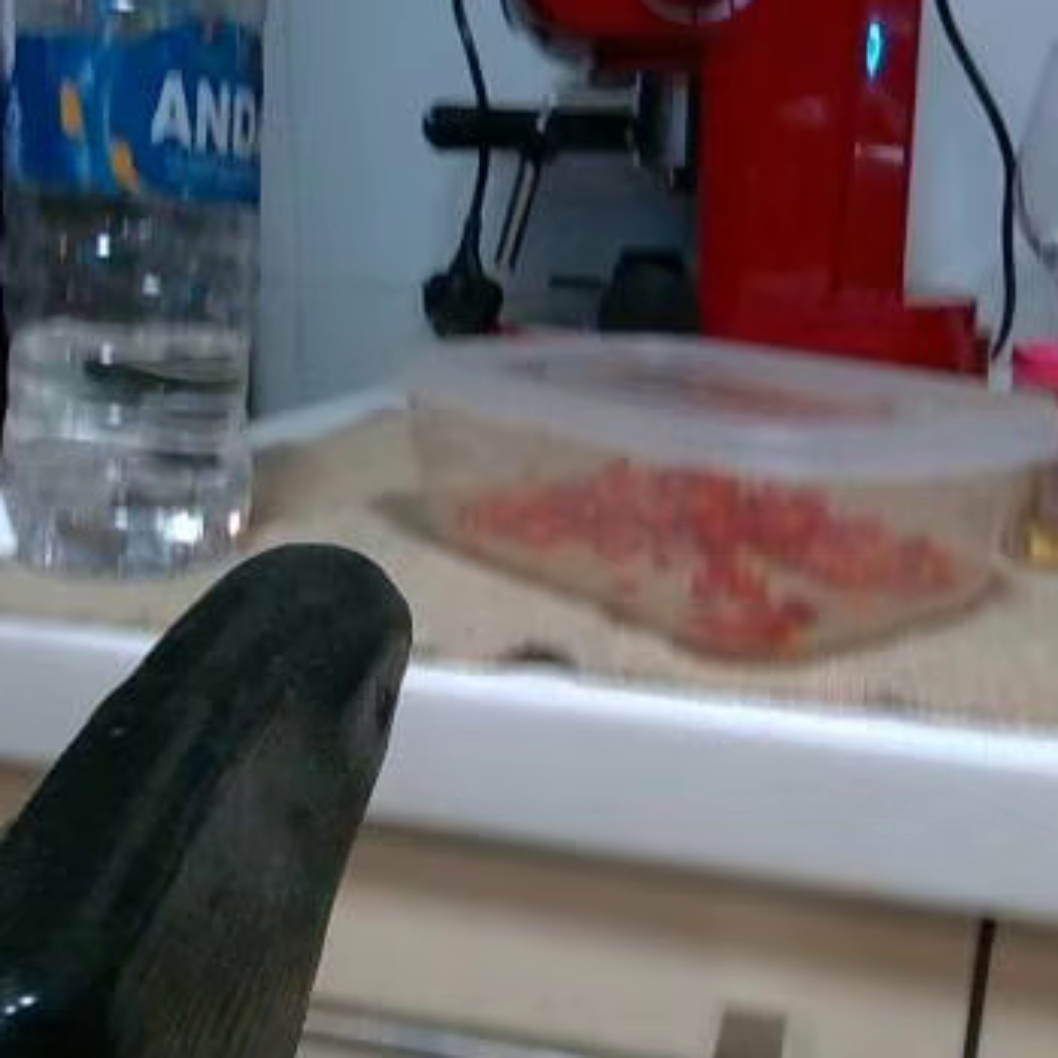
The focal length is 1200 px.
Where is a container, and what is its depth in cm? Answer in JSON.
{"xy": [750, 501], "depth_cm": 28.1}
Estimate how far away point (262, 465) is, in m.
0.45
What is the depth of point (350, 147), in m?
0.81
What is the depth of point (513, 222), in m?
0.76
